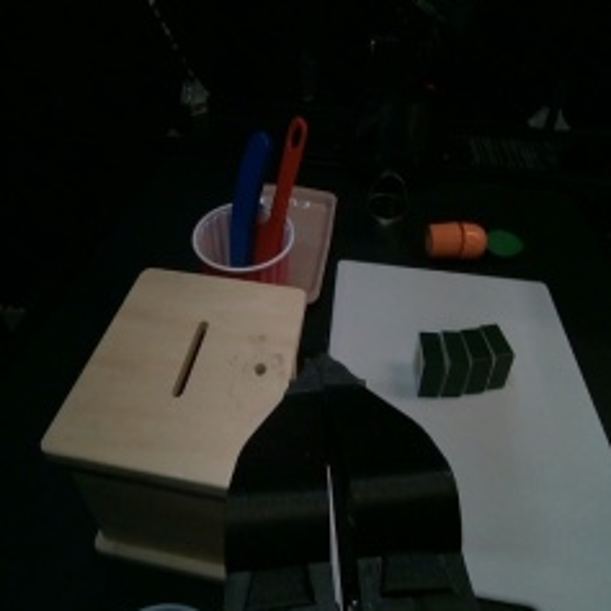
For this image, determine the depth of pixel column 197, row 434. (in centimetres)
approx. 24.2 cm
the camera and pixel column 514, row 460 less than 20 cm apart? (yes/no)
no
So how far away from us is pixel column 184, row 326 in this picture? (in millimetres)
approx. 299 mm
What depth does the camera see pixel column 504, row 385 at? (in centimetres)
approx. 38.0 cm
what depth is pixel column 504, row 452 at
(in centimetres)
approx. 34.0 cm
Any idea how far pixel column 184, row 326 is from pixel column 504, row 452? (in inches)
approx. 11.0 in
